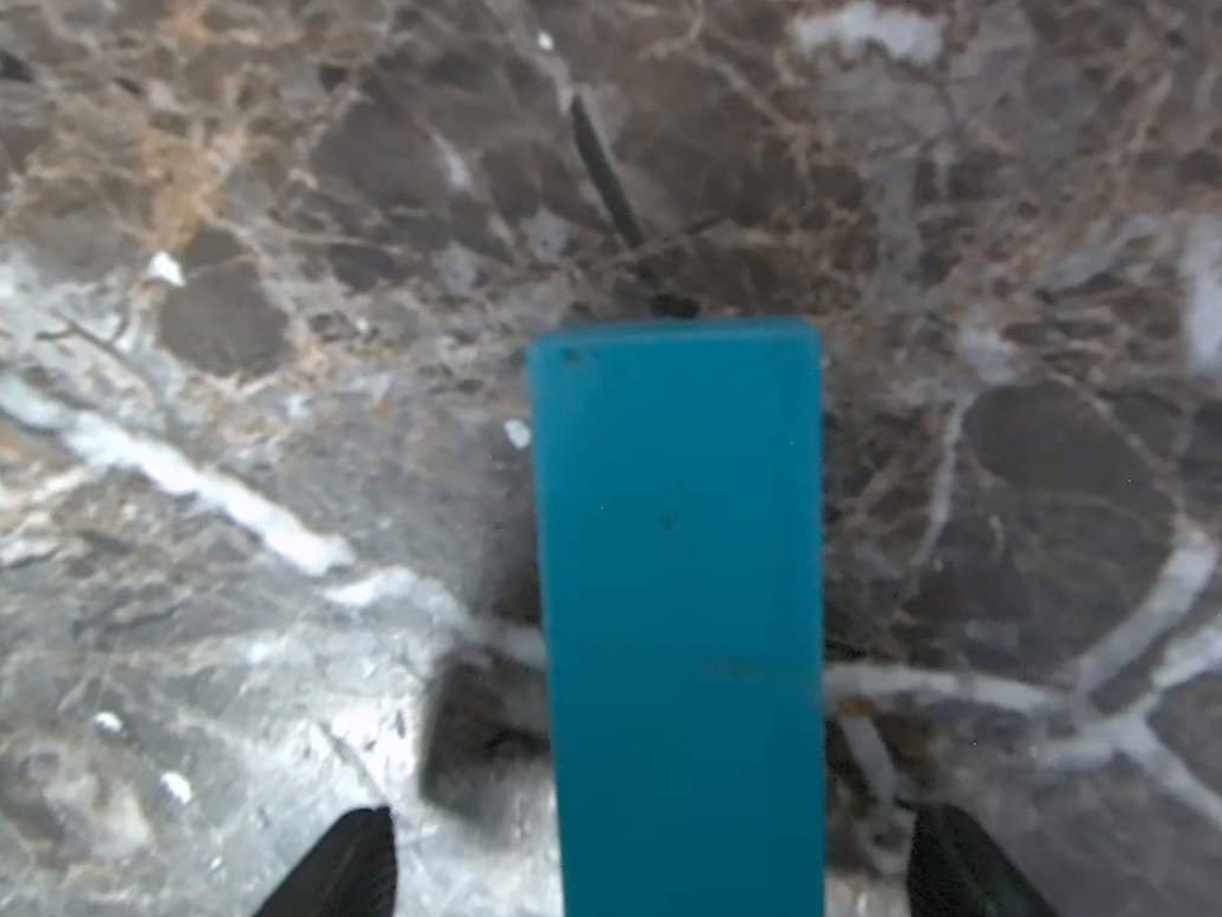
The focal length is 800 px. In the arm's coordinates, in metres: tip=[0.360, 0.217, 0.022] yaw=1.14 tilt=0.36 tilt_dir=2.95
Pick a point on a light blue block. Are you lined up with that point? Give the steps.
Light blue block: pixel (673, 411)
Where the gripper would land: (648, 847)
Offset right in the picture ≈ 0.003 m
Offset up in the picture ≈ 0.050 m
Picture right, in the arm's axes = (cos(yaw), sin(yaw)) = (cos(1.14), sin(1.14)) = (0.418, 0.909)
Picture up, in the arm's axes = (-sin(yaw), cos(yaw)) = (-0.909, 0.418)
Move = offset right · picture right + offset up · picture up = 0.003 · (0.418, 0.909) + 0.050 · (-0.909, 0.418) = (-0.044, 0.024) m
New position = tip + move = (0.360, 0.217) + (-0.044, 0.024) = (0.316, 0.241) m
Distance to move = √((-0.044)² + 0.024²) = 0.050 m
Lined up (within 0.02 m)? 0.050 ≥ 0.02, so no
